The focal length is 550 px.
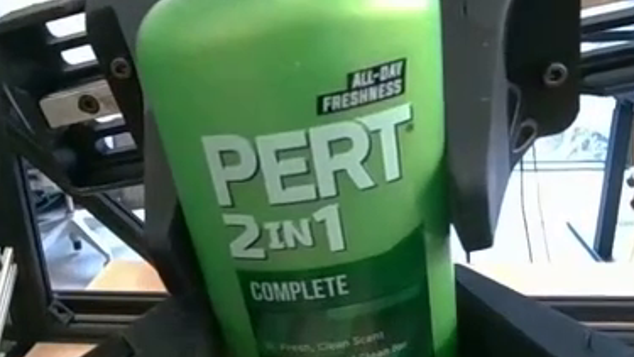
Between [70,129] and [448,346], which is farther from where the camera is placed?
[70,129]

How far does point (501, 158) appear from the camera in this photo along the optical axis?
0.082m

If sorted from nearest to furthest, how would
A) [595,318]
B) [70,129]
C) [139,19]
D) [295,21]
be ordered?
[295,21], [139,19], [70,129], [595,318]

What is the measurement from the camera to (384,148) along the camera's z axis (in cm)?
6.8

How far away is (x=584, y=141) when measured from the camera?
329.1 cm

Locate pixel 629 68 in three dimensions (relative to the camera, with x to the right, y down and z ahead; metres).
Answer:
(0.082, -0.029, 0.148)

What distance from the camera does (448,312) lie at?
8.5 centimetres

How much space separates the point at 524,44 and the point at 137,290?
1.881 ft

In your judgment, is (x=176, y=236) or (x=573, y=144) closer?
(x=176, y=236)

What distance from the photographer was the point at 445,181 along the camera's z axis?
76 millimetres

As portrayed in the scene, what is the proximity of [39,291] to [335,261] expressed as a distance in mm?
549

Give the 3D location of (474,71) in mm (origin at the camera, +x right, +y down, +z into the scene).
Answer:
(23, -16, 83)

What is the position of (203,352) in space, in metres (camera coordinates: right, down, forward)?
(-0.016, 0.025, 0.079)

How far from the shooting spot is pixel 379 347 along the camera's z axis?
7.7 centimetres

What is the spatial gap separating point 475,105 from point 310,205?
28 millimetres

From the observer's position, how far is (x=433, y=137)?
0.073 metres

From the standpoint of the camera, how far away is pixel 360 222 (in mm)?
70

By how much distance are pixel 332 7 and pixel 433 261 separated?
0.125 ft

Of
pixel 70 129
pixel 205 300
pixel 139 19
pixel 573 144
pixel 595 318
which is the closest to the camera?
pixel 205 300

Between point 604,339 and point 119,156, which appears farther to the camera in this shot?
point 119,156

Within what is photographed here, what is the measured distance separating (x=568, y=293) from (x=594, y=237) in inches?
88.36

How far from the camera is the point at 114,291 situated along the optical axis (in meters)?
0.602

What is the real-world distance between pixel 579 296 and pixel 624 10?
1.642 ft
